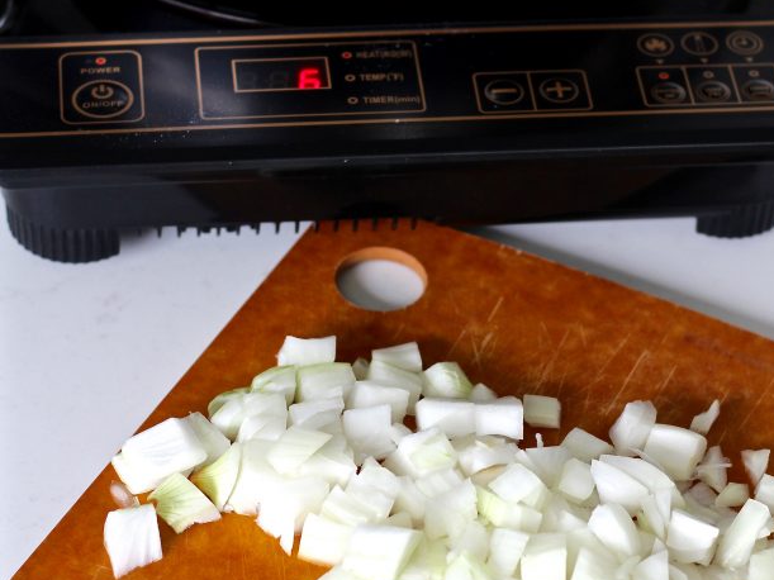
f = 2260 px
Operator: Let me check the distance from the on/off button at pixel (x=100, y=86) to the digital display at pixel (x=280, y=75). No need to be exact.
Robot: 0.05 m
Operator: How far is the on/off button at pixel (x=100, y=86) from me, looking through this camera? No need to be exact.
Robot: 0.67 m
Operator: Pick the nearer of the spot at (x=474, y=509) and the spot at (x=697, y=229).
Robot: the spot at (x=474, y=509)
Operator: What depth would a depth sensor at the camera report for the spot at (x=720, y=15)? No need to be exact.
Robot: 0.71 m
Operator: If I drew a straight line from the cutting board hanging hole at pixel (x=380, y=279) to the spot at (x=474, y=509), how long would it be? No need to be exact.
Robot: 0.11 m
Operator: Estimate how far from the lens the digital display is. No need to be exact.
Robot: 0.68 m
